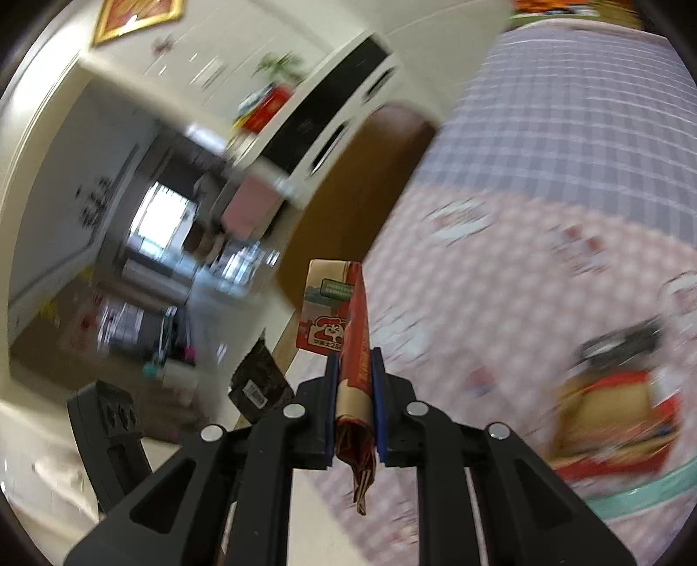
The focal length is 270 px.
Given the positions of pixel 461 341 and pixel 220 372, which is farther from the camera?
pixel 220 372

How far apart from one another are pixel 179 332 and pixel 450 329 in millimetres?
4451

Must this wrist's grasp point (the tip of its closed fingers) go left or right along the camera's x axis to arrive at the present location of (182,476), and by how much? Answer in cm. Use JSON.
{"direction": "left", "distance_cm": 4.8}

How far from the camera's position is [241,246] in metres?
3.248

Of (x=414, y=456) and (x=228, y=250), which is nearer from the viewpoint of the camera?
(x=414, y=456)

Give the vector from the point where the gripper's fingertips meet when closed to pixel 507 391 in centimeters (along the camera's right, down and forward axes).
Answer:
(13.6, 5.1, 6.6)

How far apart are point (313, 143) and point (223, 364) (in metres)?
2.294

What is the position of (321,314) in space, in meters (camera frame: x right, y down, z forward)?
(-0.022, 0.017, 0.196)

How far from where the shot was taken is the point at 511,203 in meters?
0.257

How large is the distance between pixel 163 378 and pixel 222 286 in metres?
1.488

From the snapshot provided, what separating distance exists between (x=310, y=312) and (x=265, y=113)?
3.308ft

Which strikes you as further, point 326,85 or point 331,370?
point 326,85

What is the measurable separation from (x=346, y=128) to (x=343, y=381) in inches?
44.49

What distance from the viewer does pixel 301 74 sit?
963 mm

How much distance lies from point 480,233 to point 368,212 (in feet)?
0.661

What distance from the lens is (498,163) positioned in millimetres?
287

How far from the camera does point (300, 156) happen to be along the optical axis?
0.929 m

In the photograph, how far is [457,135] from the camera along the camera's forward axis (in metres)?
0.357

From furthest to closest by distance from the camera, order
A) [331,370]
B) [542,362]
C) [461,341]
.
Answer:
[461,341], [542,362], [331,370]

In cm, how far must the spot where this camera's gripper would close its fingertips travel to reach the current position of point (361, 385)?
3.2

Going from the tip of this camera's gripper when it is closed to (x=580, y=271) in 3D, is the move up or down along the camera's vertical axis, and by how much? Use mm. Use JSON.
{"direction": "up", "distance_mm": 55}

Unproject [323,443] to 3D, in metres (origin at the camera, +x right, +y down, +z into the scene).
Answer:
(-0.008, 0.045, 0.070)

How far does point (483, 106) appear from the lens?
1.110 feet

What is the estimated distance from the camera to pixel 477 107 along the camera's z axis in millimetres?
346

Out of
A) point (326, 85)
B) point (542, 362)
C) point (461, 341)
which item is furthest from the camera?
point (326, 85)

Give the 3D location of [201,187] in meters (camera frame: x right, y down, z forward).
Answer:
(-2.667, -1.851, 4.001)

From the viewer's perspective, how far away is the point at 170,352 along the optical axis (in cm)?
303.4
